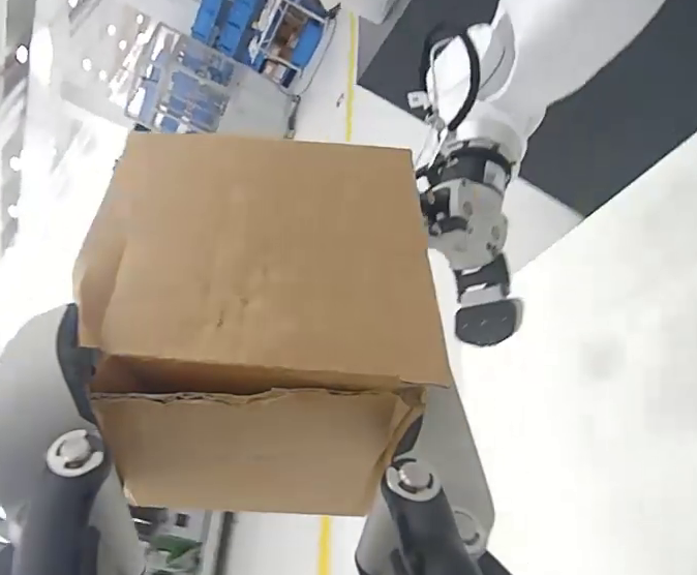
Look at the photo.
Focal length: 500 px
- Compute the depth of the carton @ column 263, row 300 in camera coordinates. Report lengths in m. No need to be exact. Number only.
= 0.1
- Compute the depth of the spot at pixel column 600, row 286 in camera coordinates. Report lengths in m. No need to be exact. Number only.
= 0.7
- Compute the depth of the spot at pixel column 607, row 256 in camera coordinates. Report lengths in m. No need to be exact. Number only.
= 0.7
- Compute the depth of the spot at pixel column 683, row 104 in camera coordinates. Report lengths in m. No need to be exact. Number only.
= 1.3
- Compute the depth of the spot at pixel column 42, row 59 in camera coordinates. Report lengths in m. No need to be exact. Number only.
= 8.5
- Compute the depth of the spot at pixel column 32, row 112 in camera coordinates. Report lengths in m. No need to be exact. Number only.
= 8.5
- Work out how far the spot at pixel column 622, row 61 is from the camera's viewpoint. Report lengths in m. No need to be exact. Number only.
= 1.2
- does the spot at pixel column 240, row 549 sit further than 1 meter away from the lens
= yes
